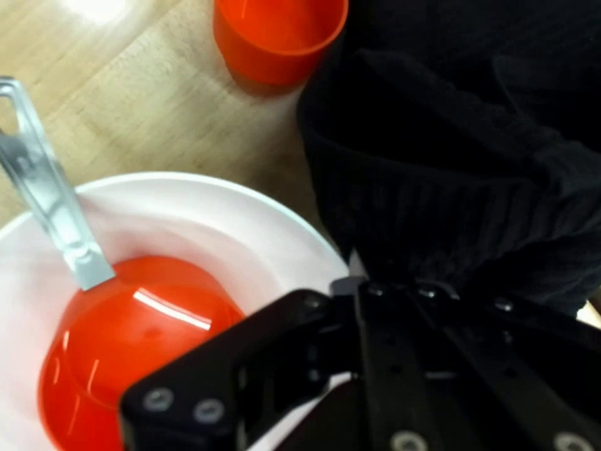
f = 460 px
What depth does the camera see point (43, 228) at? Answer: 16.4 cm
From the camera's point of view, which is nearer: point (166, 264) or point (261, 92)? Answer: point (166, 264)
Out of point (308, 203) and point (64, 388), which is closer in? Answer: point (64, 388)
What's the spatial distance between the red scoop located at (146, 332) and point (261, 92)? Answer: 13.8 cm
